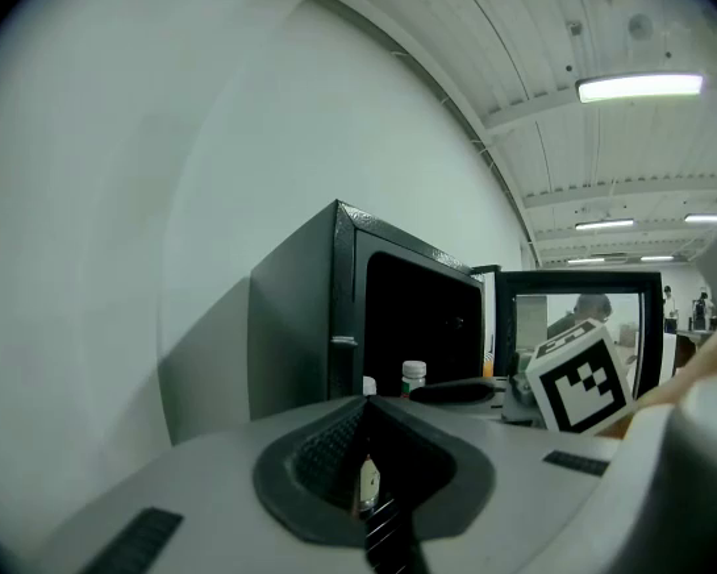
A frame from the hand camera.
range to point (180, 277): 329 mm
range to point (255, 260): 433 mm
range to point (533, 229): 3342 mm
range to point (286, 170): 485 mm
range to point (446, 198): 1069 mm
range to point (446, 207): 1051 mm
